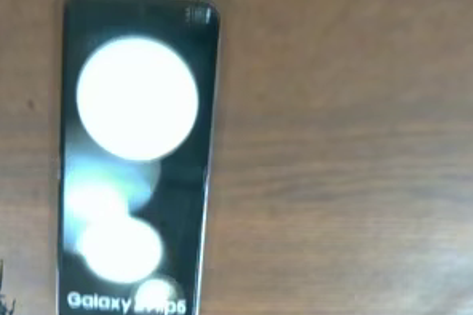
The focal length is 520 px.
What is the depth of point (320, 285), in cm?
27.1
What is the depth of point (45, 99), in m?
0.248
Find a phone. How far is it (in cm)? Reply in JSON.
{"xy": [141, 35], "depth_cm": 23.8}
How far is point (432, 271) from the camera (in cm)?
27.1
